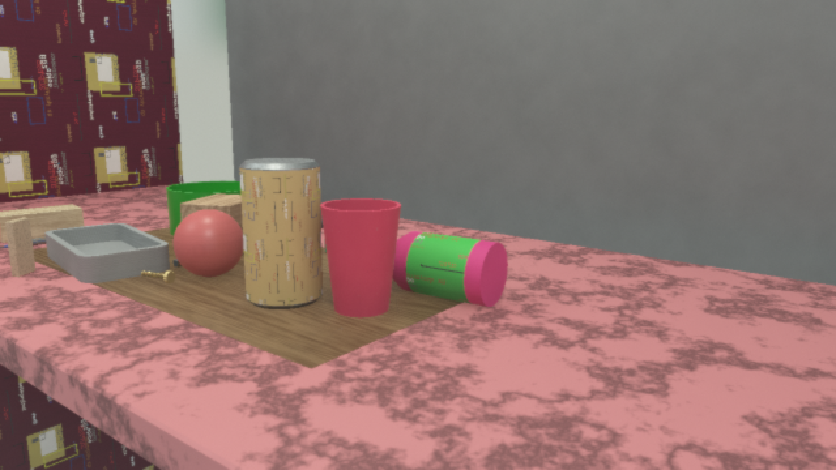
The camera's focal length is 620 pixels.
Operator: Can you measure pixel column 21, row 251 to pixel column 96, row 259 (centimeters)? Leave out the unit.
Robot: 9
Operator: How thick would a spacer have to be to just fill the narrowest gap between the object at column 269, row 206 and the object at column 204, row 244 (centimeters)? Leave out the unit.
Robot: 5
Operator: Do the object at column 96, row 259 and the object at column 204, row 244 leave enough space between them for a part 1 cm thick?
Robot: Yes.
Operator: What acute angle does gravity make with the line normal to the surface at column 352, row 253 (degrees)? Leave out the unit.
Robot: 84
